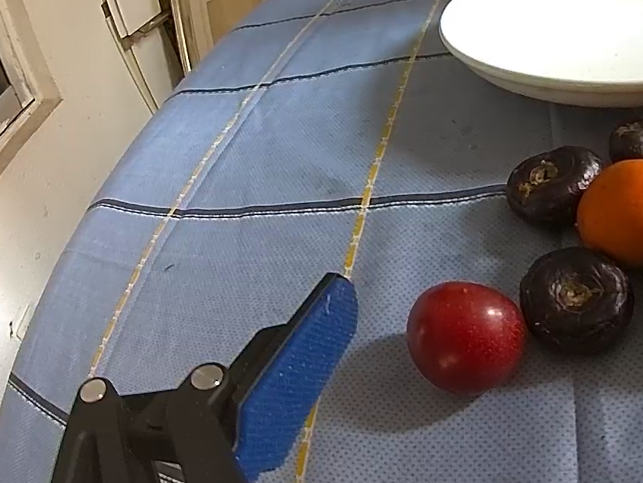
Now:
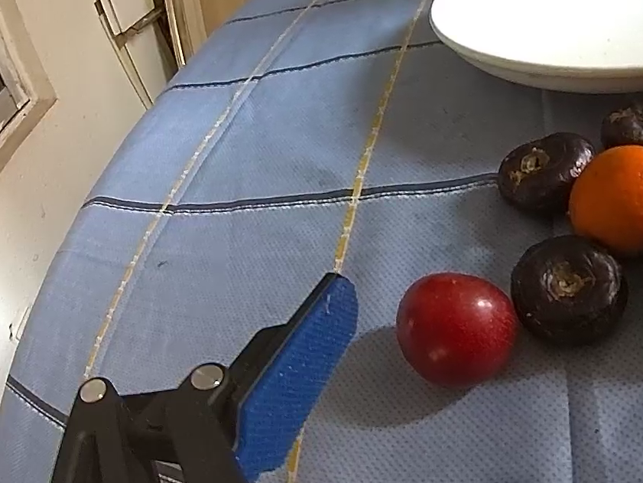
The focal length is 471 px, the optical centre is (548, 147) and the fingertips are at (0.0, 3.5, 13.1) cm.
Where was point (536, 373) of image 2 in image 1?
[543, 380]
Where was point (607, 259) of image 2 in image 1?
[614, 270]
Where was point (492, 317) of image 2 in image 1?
[502, 325]
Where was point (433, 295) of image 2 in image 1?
[444, 304]
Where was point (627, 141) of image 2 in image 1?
[634, 155]
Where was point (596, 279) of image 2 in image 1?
[604, 290]
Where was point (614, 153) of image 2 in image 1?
[621, 166]
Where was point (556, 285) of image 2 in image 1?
[564, 295]
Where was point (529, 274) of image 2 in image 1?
[538, 284]
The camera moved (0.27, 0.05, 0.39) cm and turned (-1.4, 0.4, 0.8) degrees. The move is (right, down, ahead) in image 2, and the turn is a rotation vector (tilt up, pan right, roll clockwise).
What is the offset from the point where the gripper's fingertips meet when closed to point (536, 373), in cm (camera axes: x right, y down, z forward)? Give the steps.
In image 1: (543, 380)
Lens distortion: too large to triangulate
Estimated depth ≈ 15.3 cm
Right of the camera ≈ -0.4 cm
Down from the camera ≈ 8.0 cm
Offset = (right, down, depth) - fingertips = (-0.4, 8.0, 15.3) - (0.0, 3.5, 13.1) = (-0.4, 4.5, 2.2) cm
Between the fingers? no
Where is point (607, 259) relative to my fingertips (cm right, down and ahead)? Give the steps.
In image 1: (614, 270)
Lens distortion: small
Corrected for the turn = (614, 270) rotated by (1.4, -0.4, -0.8) degrees = (612, 257)
Disparity in x = 612 - 607 = 5 px, too small to triangulate
Estimated depth ≈ 16.6 cm
Right of the camera = (x - centre x) · depth / focal length = (607 - 548) · 16.6 / 471 = 2.1 cm
Down from the camera = (y - centre y) · depth / focal length = (259 - 147) · 16.6 / 471 = 3.9 cm
Offset = (right, down, depth) - fingertips = (2.1, 3.9, 16.6) - (0.0, 3.5, 13.1) = (2.1, 0.4, 3.5) cm
Between the fingers? no
